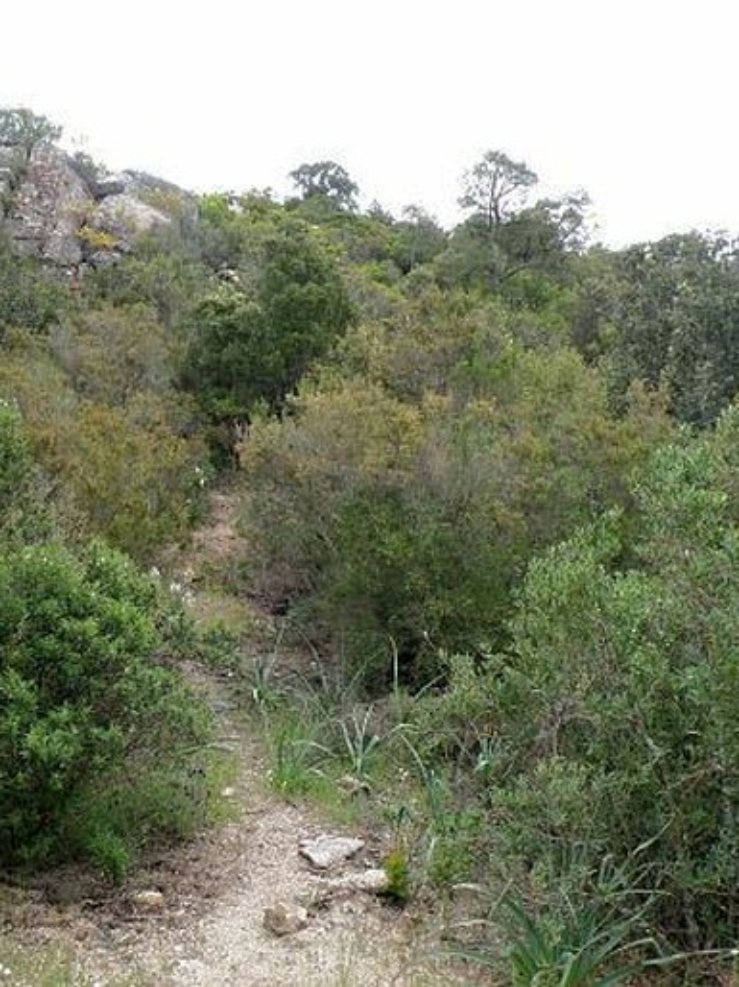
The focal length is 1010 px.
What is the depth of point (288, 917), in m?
6.223
